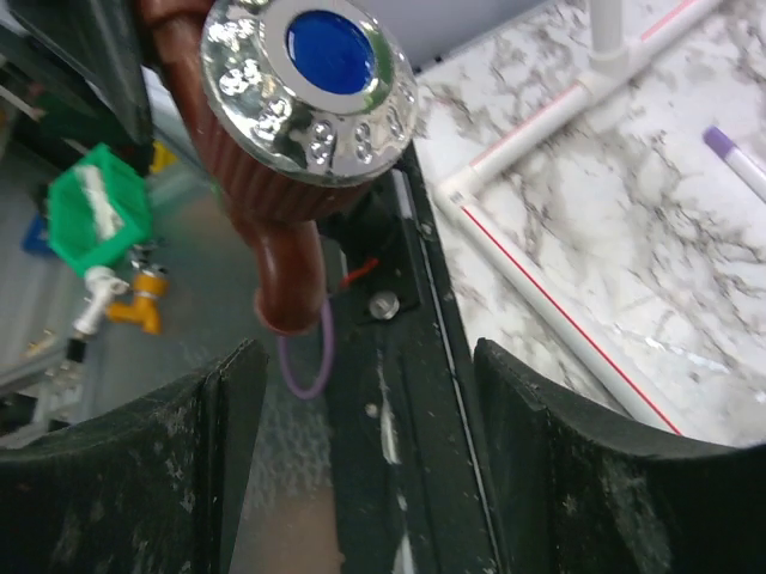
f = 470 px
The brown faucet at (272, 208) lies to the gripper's left.
